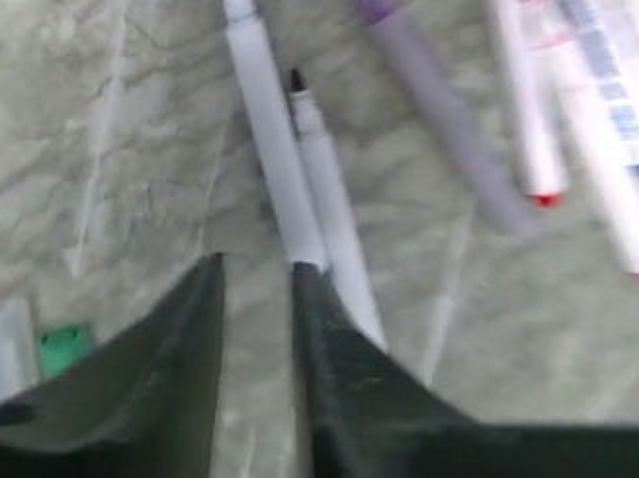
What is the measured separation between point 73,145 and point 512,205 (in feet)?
0.40

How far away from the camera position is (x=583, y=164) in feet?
0.75

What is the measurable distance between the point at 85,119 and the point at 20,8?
0.093 feet

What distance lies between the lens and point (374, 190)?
0.21 meters

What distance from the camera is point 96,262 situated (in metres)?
0.19

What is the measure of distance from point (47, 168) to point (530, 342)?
0.515ft

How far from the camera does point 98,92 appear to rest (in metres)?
0.17

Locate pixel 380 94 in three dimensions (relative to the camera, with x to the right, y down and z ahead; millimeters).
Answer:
(16, -38, 198)

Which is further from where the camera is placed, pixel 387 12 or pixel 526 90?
pixel 526 90

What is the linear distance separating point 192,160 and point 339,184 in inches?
1.58

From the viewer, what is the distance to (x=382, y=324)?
0.737 ft

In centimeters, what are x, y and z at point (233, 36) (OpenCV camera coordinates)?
(-2.0, -4.8, 17.8)

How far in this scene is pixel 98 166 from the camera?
0.18 meters

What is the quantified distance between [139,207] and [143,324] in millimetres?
84

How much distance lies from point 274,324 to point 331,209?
0.117ft

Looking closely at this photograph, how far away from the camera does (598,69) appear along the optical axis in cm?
20.8

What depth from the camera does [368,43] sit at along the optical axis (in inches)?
7.57

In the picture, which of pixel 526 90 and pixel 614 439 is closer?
pixel 614 439

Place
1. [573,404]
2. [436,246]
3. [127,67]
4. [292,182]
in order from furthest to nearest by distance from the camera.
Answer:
[573,404] → [436,246] → [292,182] → [127,67]

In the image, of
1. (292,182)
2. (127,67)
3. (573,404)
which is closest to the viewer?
(127,67)

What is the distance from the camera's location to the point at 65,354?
0.18 m

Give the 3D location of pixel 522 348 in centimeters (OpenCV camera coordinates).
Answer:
(6.4, 3.4, 24.8)
